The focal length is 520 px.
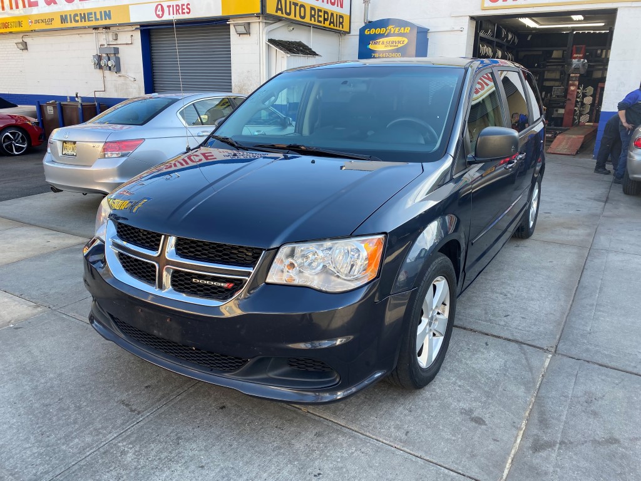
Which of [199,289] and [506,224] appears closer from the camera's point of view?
[199,289]

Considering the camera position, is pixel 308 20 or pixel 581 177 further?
pixel 308 20

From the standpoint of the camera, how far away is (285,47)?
39.0 ft

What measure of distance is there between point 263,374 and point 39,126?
40.8 ft

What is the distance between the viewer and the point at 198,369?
94.2 inches

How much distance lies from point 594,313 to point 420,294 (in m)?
2.13

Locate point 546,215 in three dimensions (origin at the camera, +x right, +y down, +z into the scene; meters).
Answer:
(2.98, -0.33, 6.84)

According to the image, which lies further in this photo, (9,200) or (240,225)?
(9,200)

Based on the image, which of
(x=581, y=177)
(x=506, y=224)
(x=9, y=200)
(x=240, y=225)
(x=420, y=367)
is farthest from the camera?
(x=581, y=177)

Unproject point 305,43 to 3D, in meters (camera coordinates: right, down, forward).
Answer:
(-0.36, -4.86, 12.82)

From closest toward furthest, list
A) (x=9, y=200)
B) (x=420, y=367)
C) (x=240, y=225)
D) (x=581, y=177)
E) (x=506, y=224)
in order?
(x=240, y=225) < (x=420, y=367) < (x=506, y=224) < (x=9, y=200) < (x=581, y=177)

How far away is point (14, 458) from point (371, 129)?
8.50 ft

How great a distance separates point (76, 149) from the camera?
238 inches

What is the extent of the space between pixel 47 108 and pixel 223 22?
16.8 ft

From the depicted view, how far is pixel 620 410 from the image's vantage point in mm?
2742

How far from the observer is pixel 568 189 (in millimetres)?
8531

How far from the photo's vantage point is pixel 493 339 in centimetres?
349

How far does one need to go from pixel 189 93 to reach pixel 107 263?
5.02 meters

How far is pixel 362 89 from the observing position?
356 cm

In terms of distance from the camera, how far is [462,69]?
11.5 ft

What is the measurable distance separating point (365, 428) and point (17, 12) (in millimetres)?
19066

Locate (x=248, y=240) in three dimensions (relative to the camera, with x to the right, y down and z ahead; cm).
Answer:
(-31, 0, 224)

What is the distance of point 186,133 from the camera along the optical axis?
6.59 metres
